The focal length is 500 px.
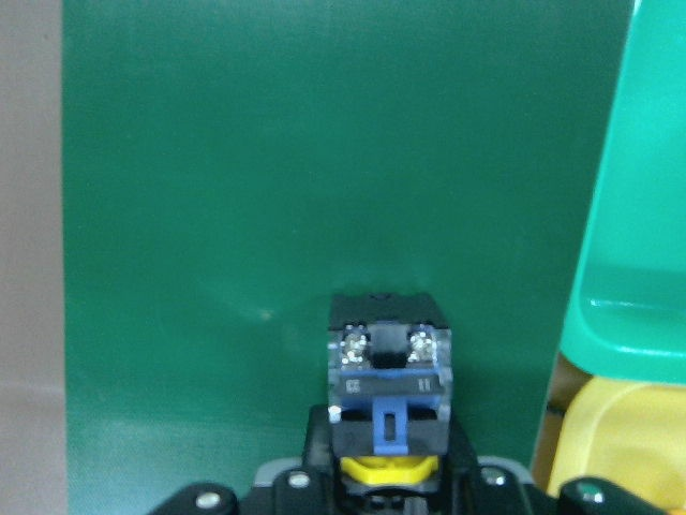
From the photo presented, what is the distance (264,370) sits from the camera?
15.1 centimetres

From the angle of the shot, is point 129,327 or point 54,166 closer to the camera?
point 129,327

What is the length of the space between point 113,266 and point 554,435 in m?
0.197

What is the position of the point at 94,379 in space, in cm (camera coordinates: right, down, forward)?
(-7.7, 3.8, 14.9)

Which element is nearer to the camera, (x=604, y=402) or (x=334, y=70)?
(x=334, y=70)

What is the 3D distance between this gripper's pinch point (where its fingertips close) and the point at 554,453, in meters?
0.109

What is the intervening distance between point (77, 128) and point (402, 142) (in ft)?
0.289

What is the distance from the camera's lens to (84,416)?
15.2 centimetres

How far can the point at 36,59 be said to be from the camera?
199 millimetres

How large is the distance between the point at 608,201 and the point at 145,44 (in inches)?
7.35

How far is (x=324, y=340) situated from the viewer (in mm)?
149

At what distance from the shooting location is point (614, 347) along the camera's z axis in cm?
19.7

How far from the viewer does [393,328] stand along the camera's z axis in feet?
0.410

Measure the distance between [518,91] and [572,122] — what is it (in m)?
0.018

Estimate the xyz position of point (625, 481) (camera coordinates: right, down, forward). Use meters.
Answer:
(0.137, 0.112, 0.243)

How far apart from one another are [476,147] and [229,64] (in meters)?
0.071

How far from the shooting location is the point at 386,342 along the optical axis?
0.125m

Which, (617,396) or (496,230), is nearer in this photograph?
(496,230)

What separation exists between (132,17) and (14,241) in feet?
0.450

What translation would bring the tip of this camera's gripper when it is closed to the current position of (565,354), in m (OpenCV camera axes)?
(0.075, -0.020, 0.036)

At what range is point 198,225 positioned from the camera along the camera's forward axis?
0.460 ft

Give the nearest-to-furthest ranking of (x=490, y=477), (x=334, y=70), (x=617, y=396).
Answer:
(x=490, y=477) < (x=334, y=70) < (x=617, y=396)

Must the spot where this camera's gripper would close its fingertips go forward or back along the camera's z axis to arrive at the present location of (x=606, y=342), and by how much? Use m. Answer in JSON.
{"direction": "forward", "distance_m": 0.039}

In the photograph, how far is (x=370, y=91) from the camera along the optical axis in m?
0.134

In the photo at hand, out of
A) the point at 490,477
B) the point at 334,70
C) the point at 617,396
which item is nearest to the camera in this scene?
the point at 490,477

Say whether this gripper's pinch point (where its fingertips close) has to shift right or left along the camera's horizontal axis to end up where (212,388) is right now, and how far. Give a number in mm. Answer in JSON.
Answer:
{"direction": "left", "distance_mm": 52}

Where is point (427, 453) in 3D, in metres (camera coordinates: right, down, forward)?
(0.019, 0.049, 0.122)
